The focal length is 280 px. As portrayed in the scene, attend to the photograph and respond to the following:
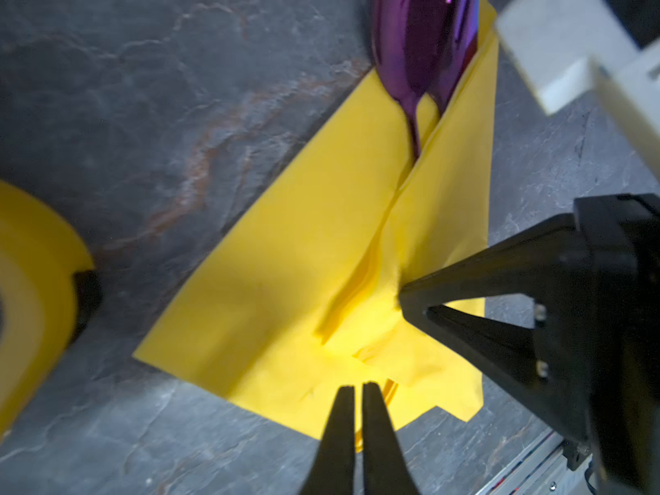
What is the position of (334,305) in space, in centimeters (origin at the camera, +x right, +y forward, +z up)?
(0.3, 12.8, -2.5)

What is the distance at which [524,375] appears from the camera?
102 millimetres

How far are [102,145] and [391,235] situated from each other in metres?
0.109

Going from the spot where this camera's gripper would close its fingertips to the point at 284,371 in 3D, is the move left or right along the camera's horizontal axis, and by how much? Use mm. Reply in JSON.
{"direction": "left", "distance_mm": 26}

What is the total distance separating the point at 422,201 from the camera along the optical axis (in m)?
0.132

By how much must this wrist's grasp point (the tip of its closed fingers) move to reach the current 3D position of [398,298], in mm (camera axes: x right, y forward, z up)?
(28, 44, 26)

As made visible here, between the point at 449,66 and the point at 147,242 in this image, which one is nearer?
the point at 147,242

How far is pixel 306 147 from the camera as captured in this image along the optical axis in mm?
111

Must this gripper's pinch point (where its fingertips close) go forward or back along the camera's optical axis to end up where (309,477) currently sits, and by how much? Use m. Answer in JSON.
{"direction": "back", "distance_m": 0.033}

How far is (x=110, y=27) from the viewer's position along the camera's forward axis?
0.085 metres

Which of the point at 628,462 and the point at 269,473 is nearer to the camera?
the point at 628,462

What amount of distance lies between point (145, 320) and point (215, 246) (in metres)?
0.033

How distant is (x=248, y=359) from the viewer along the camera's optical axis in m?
0.115

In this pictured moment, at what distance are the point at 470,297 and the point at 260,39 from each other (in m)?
0.119

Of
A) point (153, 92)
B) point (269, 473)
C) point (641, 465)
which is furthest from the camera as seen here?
point (269, 473)

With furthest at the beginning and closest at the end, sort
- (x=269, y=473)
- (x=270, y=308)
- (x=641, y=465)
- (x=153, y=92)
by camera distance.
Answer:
(x=269, y=473) > (x=270, y=308) > (x=153, y=92) > (x=641, y=465)

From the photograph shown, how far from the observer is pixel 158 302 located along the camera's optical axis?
10.5 centimetres

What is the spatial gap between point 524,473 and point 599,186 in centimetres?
25.4

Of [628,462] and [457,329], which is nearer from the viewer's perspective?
[628,462]

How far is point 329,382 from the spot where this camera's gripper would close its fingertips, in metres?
0.040

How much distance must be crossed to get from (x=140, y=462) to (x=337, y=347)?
0.278 ft

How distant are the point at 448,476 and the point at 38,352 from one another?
24.3 cm

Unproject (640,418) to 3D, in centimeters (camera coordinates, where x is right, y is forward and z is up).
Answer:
(7.4, 6.0, -3.8)

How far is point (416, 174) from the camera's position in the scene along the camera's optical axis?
0.126 m

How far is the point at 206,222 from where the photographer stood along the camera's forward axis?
0.344ft

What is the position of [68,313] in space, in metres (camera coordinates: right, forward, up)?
(-0.065, 0.076, -0.016)

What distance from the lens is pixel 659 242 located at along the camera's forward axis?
74 millimetres
